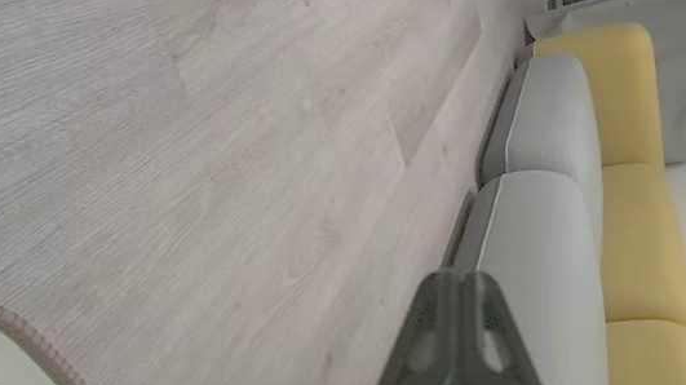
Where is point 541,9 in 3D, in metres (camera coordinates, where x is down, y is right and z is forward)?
(-1.111, 1.182, 3.678)

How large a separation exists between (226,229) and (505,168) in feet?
4.318

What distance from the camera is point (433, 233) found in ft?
5.190

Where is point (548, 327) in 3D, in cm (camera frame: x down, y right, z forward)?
(27.5, 41.2, 122.5)

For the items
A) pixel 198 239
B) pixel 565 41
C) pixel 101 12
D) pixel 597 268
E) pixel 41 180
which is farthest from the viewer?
pixel 565 41

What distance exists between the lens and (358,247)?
3.907 ft

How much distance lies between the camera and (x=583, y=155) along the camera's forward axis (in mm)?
2031

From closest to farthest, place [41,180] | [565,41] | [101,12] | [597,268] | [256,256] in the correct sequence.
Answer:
1. [41,180]
2. [101,12]
3. [256,256]
4. [597,268]
5. [565,41]

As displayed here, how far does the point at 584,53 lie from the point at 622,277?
1.240 m

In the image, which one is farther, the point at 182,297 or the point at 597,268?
the point at 597,268

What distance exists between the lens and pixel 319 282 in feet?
3.406

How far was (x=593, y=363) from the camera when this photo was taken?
52.89 inches

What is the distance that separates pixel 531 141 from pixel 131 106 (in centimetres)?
153.1

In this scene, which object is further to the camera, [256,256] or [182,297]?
[256,256]

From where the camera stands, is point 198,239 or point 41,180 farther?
point 198,239

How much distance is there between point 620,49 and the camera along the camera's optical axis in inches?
111.37

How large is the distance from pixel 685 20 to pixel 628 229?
1669 mm

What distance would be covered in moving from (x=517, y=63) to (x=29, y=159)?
9.303ft

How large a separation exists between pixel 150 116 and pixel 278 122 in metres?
0.268

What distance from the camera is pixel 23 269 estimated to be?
59.5 centimetres

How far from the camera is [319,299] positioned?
1.031 meters

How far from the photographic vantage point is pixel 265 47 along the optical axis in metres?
0.998

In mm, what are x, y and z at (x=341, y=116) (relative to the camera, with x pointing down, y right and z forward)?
(-141, 0, 1198)
